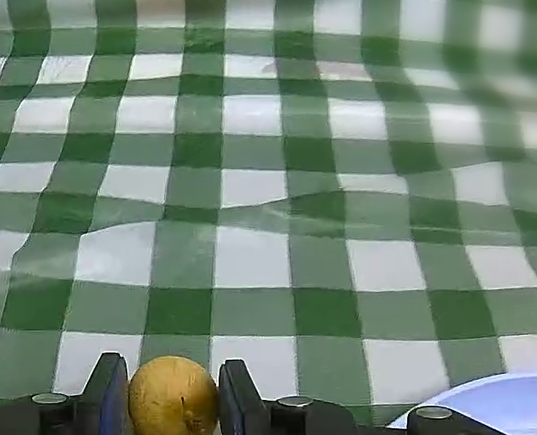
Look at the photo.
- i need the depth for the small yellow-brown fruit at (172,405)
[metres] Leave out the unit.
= 0.127
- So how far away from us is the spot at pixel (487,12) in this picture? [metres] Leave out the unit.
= 0.417
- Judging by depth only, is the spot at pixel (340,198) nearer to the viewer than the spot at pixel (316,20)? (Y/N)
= Y.
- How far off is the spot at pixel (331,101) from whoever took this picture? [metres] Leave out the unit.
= 0.366
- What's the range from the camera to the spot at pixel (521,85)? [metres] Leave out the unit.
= 0.412
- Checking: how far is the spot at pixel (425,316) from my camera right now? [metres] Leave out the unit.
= 0.261
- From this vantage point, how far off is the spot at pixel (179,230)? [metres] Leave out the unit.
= 0.280
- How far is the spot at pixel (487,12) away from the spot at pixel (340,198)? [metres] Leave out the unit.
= 0.218
